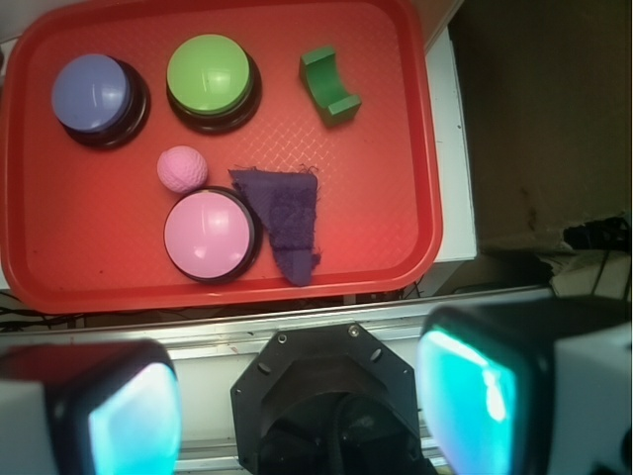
- the green arch block range from camera: 30 centimetres.
- the dark purple-blue fuzzy rag z-depth: 29 centimetres.
- the surface at (62, 283) → the surface at (247, 224) length: 19 centimetres.
- red tray position in the image: (60, 267)
- the surface at (21, 24) distance to camera: 30 centimetres.
- the pink-domed button camera distance: 27 centimetres.
